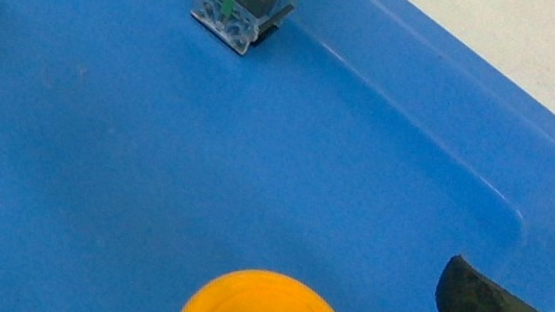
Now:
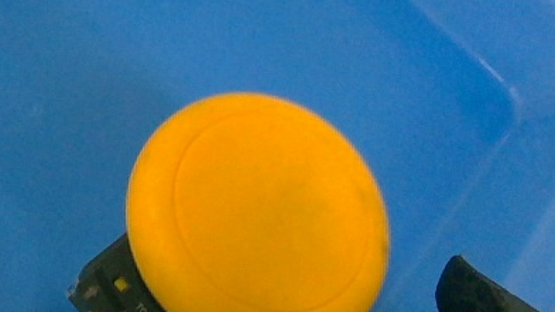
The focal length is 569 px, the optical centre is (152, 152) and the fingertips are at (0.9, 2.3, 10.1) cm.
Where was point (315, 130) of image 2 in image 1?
[306, 300]
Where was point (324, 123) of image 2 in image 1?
[311, 293]
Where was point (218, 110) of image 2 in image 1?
[234, 287]
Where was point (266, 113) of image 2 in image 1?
[269, 288]
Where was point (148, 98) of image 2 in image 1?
[191, 227]
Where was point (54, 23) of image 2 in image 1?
[113, 165]
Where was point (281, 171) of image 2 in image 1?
out of view
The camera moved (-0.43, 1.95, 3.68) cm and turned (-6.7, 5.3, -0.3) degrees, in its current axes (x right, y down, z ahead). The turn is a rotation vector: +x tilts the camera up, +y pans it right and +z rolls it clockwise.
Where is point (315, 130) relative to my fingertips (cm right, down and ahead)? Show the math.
Same point in image 1: (306, 300)
Lens distortion: small
Corrected for the turn = (306, 300) rotated by (6.7, -5.3, 0.3) degrees = (247, 229)
Parallax in y = 229 - 130 = 99 px
Pixels from centre = 229 - 152 = 77 px
Depth = (focal length * move down - pixels from centre * move ahead) / parallax = (569 * 1.95 - 77 * 3.68) / 99 = (1109.55 - 283.36) / 99 = 826.19 / 99 = 8.3 cm
Right of the camera = (x - centre x) * depth / focal length = (315 - 152) * 8.3 / 569 = 2.4 cm
Down from the camera = (y - centre y) * depth / focal length = (130 - 152) * 8.3 / 569 = -0.3 cm
From the fingertips = (right, down, depth) - fingertips = (2.4, -0.3, 8.3) - (0.9, 2.3, 10.1) = (1.5, -2.6, -1.8) cm
Between the fingers? no
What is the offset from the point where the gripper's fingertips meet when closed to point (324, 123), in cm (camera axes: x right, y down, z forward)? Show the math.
Same point in image 1: (311, 293)
Lens distortion: small
Corrected for the turn = (311, 293) rotated by (6.7, -5.3, 0.3) degrees = (252, 223)
Parallax in y = 223 - 123 = 100 px
Pixels from centre = 223 - 152 = 71 px
Depth = (focal length * move down - pixels from centre * move ahead) / parallax = (569 * 1.95 - 71 * 3.68) / 100 = (1109.55 - 261.28) / 100 = 848.27 / 100 = 8.5 cm
Right of the camera = (x - centre x) * depth / focal length = (324 - 152) * 8.5 / 569 = 2.6 cm
Down from the camera = (y - centre y) * depth / focal length = (123 - 152) * 8.5 / 569 = -0.4 cm
From the fingertips = (right, down, depth) - fingertips = (2.6, -0.4, 8.5) - (0.9, 2.3, 10.1) = (1.7, -2.7, -1.6) cm
Between the fingers? no
